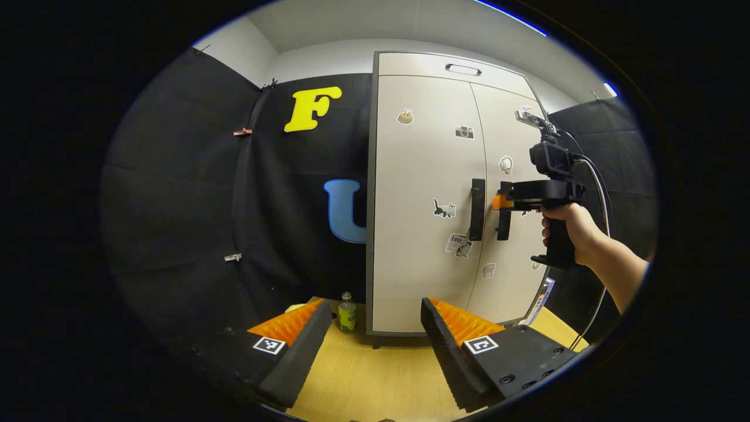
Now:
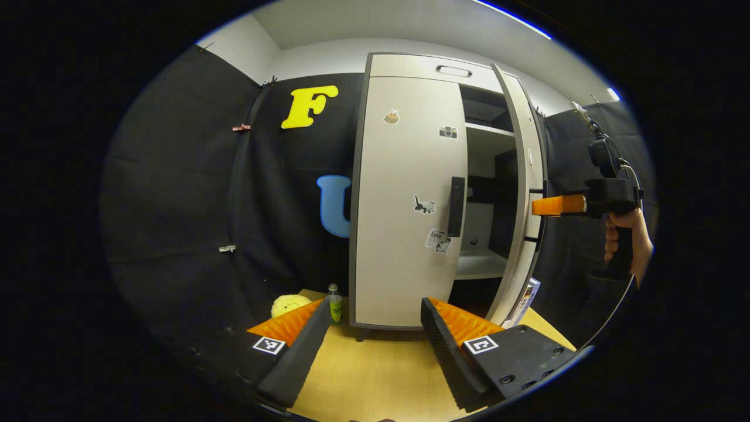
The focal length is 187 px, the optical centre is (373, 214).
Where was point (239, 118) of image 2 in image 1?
[239, 122]
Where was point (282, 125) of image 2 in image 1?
[285, 129]
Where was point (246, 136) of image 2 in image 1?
[248, 140]
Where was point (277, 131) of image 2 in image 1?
[280, 135]
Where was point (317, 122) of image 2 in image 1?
[322, 125]
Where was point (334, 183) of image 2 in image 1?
[342, 188]
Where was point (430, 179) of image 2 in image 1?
[449, 181]
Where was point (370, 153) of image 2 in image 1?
[385, 155]
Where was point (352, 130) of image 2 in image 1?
[359, 132]
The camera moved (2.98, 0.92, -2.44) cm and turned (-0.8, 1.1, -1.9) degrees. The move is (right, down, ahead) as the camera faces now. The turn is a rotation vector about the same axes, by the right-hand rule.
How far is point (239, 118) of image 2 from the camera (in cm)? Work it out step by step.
Match in image 1: (239, 122)
Lens distortion: too large to triangulate
Depth: about 67.1 cm
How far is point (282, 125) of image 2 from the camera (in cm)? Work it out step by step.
Match in image 1: (285, 129)
Lens distortion: too large to triangulate
Depth: about 78.1 cm
